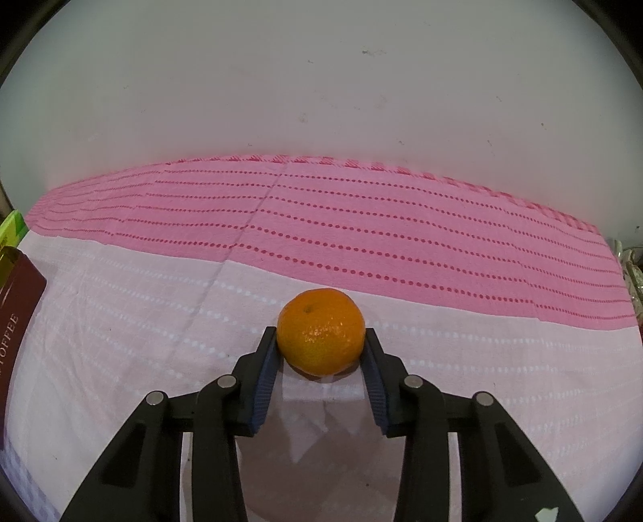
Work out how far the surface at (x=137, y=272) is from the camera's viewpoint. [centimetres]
15.4 centimetres.
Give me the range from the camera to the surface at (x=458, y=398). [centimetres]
6.8 centimetres.
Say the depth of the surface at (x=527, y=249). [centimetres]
16.5 centimetres.
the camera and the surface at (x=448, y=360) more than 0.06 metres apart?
Yes.
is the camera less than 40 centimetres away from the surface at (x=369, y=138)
Yes.
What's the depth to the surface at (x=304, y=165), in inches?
9.0 inches.
